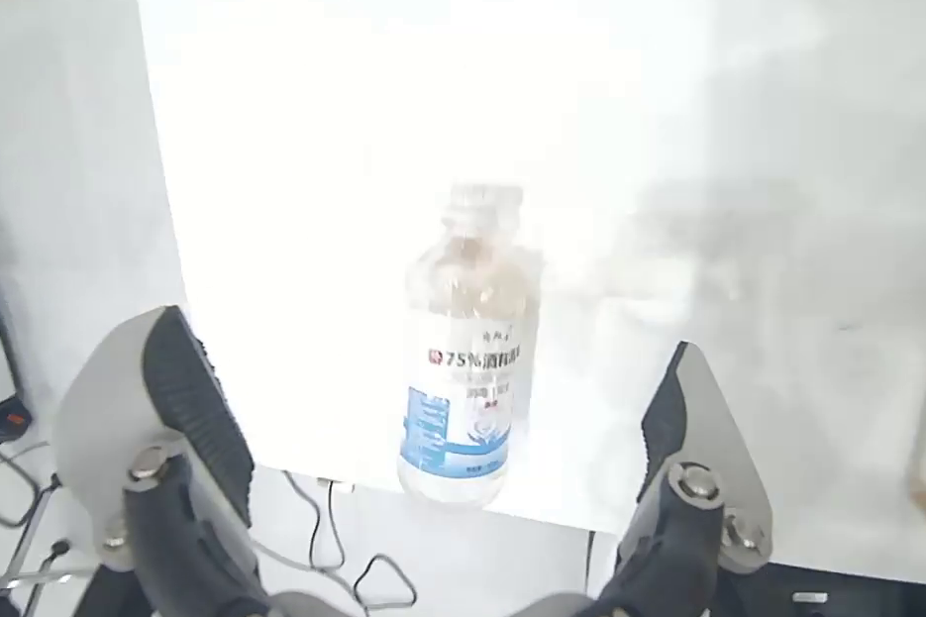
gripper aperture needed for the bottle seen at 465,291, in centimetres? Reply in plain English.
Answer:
Measured across, the bottle seen at 465,291 comes to 6.2 cm.
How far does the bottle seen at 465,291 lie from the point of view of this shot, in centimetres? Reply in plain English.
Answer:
Measured from the camera, the bottle seen at 465,291 is 23.4 cm away.
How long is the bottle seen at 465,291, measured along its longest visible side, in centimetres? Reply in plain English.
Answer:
The physical length of the bottle seen at 465,291 comes to roughly 18.1 cm.
